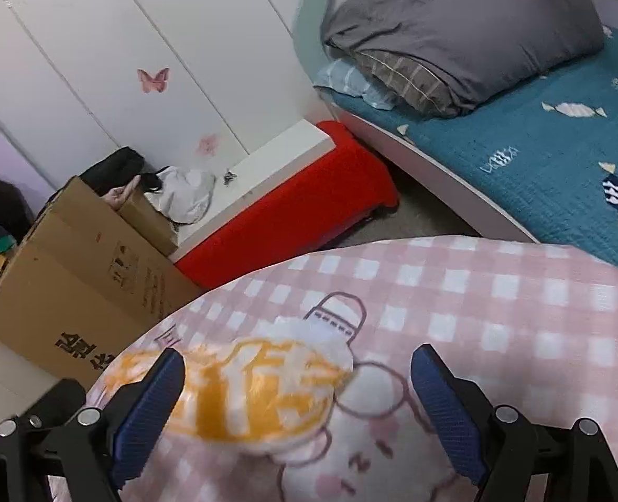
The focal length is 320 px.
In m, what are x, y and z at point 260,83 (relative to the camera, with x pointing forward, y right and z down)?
(1.126, -0.182, -0.654)

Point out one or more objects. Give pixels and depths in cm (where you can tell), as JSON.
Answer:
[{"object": "pink checked cloth", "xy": [479, 296], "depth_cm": 12.5}, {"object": "crumpled orange-and-white wrapper", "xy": [255, 393]}]

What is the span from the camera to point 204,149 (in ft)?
3.972

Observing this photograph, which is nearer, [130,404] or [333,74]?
[130,404]

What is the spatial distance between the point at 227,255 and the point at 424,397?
105.1 centimetres

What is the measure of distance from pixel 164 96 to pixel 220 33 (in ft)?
1.046

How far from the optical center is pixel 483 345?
112 millimetres

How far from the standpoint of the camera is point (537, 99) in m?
0.584

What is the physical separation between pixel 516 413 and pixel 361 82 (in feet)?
3.518

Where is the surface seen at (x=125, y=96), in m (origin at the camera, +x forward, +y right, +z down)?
(0.981, -0.690, -0.595)

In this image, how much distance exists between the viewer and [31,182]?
0.945m

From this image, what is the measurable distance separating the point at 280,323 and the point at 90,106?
1.275 metres

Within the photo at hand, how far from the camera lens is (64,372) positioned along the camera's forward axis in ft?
2.358

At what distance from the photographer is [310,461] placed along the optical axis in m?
0.115

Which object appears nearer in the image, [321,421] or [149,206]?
[321,421]

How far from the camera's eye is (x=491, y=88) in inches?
24.10

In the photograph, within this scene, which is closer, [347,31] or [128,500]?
[128,500]

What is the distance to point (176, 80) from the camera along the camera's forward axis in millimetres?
1021
